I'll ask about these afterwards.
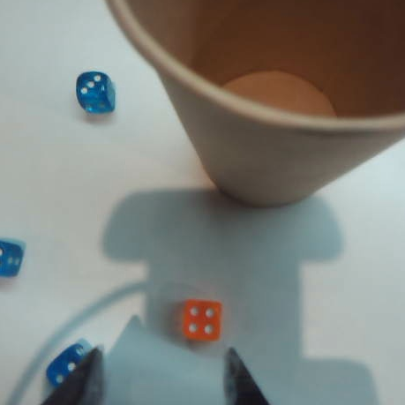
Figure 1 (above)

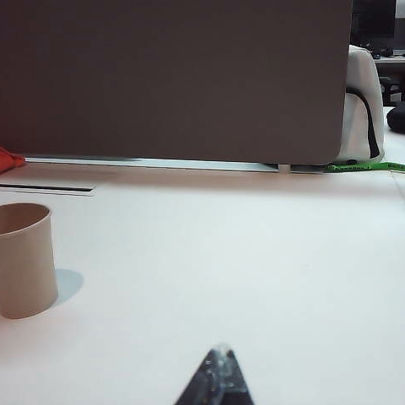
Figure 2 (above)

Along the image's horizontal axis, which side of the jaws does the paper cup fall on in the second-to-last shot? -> Right
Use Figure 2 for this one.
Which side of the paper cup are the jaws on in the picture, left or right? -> Right
